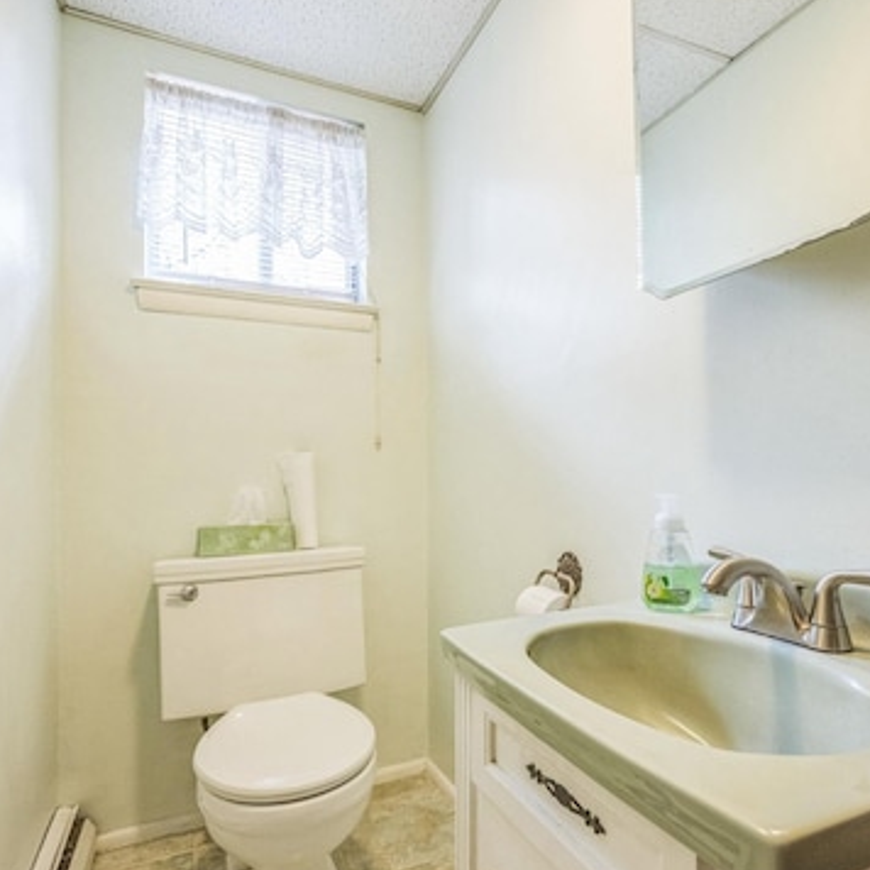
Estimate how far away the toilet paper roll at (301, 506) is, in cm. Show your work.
Opposite edges: (295, 451), (303, 549)
Actual span: about 29.7 cm
Span in pixels = sqrt((303 - 295)^2 + (549 - 451)^2) = 98 px
Focal length: about 590 px
Depth = focal length * actual span / span in pixels = 590 * 29.7 / 98 = 178.8 cm
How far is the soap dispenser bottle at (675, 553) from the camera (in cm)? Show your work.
Opposite edges: (670, 495), (670, 611)
Actual span: about 17.7 cm
Span in pixels = 611 - 495 = 116 px
Depth = focal length * actual span / span in pixels = 590 * 17.7 / 116 = 90.0 cm
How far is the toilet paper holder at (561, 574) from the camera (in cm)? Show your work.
Opposite edges: (539, 571), (579, 594)
Actual span: about 9.9 cm
Span in pixels = sqrt((579 - 539)^2 + (594 - 571)^2) = 46 px
Depth = focal length * actual span / span in pixels = 590 * 9.9 / 46 = 127.0 cm
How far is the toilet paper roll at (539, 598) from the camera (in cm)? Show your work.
Opposite edges: (515, 601), (570, 601)
Actual span: about 11.2 cm
Span in pixels = 570 - 515 = 55 px
Depth = focal length * actual span / span in pixels = 590 * 11.2 / 55 = 120.1 cm
